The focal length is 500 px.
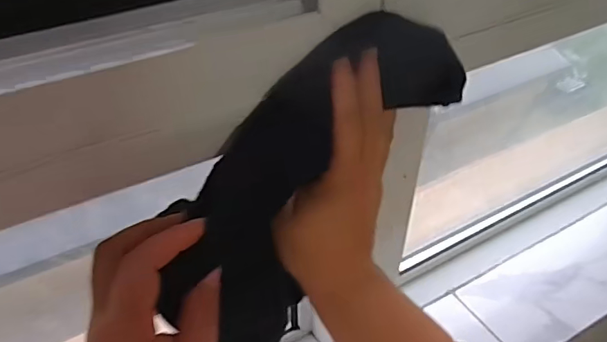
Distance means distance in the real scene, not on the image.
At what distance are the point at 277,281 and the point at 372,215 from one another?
8.5 centimetres

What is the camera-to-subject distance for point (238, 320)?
0.345m

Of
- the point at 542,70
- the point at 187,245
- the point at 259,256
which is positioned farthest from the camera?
the point at 542,70

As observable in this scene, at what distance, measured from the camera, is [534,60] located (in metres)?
0.964

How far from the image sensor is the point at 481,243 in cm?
78.4

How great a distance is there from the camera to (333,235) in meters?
0.315

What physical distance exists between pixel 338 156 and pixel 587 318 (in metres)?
0.513

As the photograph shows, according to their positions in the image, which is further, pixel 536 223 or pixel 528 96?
pixel 528 96

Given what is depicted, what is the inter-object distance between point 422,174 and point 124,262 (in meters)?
0.865

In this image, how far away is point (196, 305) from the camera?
0.935ft

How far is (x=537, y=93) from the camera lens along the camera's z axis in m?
0.993

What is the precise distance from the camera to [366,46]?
13.02 inches

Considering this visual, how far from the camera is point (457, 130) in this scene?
104.4 centimetres

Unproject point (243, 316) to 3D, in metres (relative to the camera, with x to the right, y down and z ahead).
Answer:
(-0.041, 0.101, 0.348)

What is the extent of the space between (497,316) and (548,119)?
0.514m

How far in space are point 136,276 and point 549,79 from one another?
931 millimetres

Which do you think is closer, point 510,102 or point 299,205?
point 299,205

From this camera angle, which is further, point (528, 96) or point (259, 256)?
point (528, 96)

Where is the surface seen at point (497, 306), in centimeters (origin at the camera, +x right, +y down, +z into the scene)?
(25.1, 17.5, 65.7)

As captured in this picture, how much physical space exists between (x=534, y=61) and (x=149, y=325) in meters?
0.917

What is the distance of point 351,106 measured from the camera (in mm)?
316

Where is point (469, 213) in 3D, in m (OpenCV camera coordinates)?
(0.276, 0.071, 0.847)

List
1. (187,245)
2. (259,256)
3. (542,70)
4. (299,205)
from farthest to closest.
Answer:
(542,70)
(259,256)
(299,205)
(187,245)
